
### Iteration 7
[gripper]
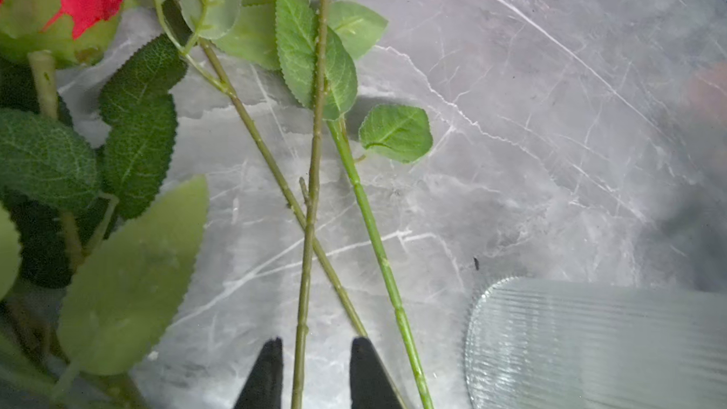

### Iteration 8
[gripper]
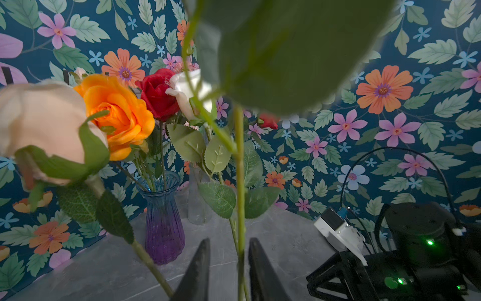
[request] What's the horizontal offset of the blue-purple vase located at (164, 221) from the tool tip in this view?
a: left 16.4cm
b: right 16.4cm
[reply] a: left 16.4cm
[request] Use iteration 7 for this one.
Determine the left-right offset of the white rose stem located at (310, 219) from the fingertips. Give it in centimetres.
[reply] left 0.3cm
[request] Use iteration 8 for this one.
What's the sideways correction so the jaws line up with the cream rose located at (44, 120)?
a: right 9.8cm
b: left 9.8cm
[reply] b: left 9.8cm
